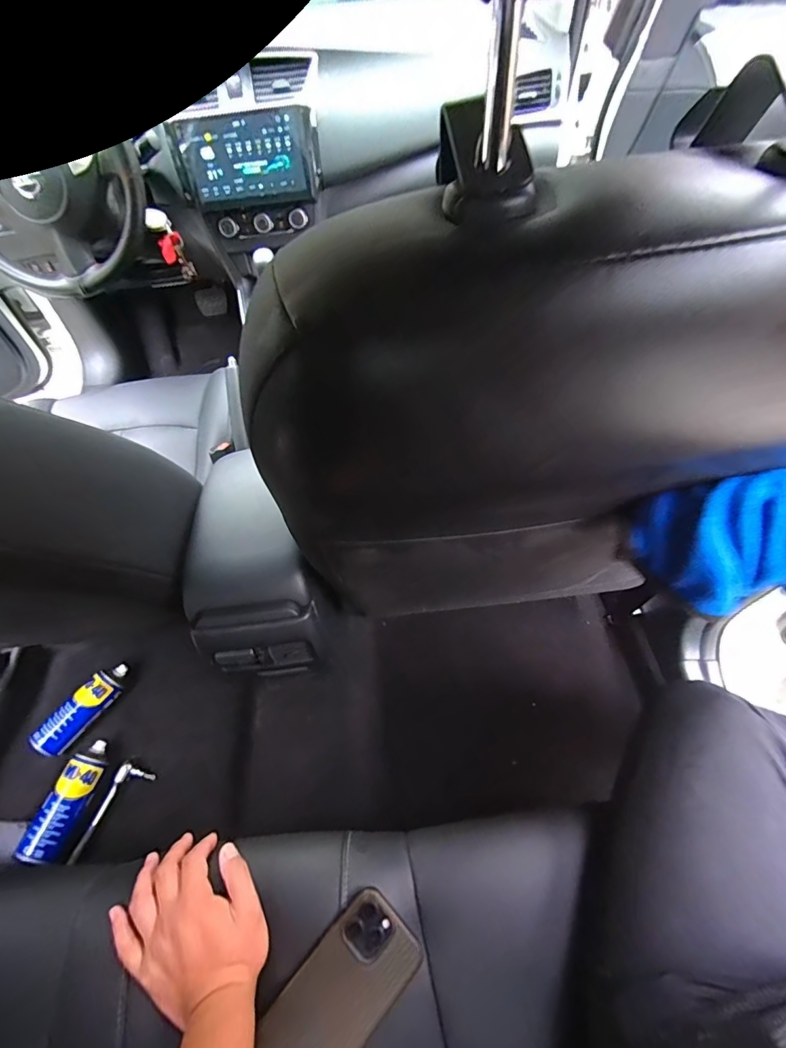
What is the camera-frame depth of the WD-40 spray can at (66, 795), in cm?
79.2
